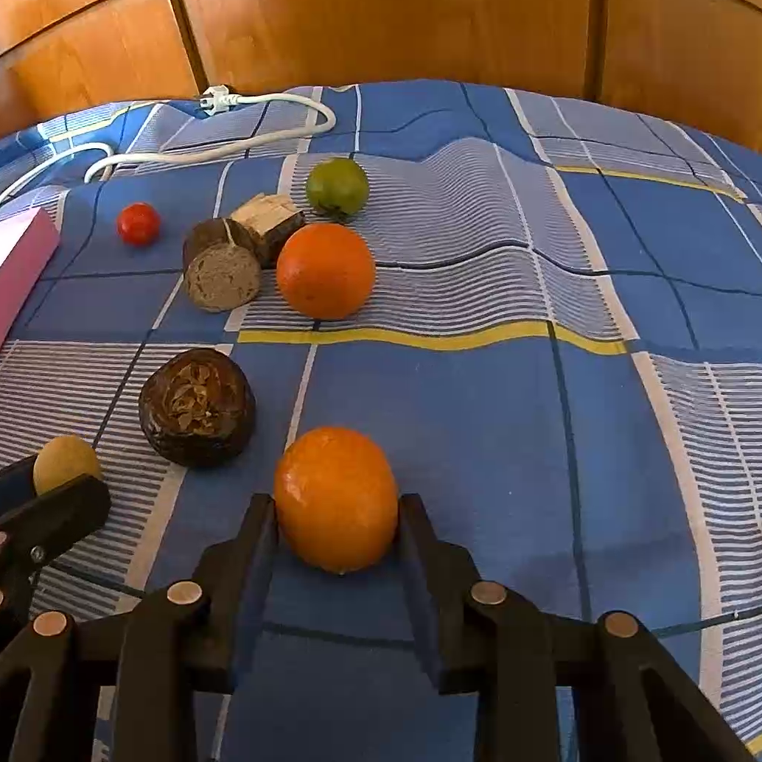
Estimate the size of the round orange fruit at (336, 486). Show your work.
True size ≈ 3.8 cm
Edge pixels: (336, 427), (336, 572)
Size in the image = 572 − 427 = 145 px
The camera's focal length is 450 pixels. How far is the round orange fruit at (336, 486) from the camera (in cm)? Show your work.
Distance = focal length × true size / size in the image = 450 × 3.8 / 145 = 11.8 cm
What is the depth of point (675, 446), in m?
0.123
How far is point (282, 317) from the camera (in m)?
0.190
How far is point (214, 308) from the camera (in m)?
0.195
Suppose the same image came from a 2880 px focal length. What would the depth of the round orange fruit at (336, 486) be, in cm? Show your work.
Distance = focal length × true size / size in the image = 2880 × 3.8 / 145 = 75.5 cm
